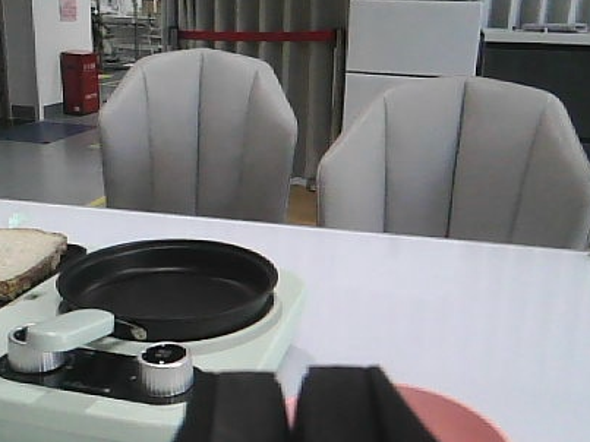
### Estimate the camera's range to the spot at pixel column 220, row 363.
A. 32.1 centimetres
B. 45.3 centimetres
B.

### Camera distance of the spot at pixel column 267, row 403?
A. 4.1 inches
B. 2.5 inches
A.

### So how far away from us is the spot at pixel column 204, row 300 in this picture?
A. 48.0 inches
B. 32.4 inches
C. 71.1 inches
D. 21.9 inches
D.

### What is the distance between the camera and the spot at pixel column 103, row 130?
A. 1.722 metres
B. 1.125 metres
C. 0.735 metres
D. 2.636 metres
A.

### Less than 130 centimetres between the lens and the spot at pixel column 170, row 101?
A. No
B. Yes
A.

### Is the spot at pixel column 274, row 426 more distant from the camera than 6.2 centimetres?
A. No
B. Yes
B.

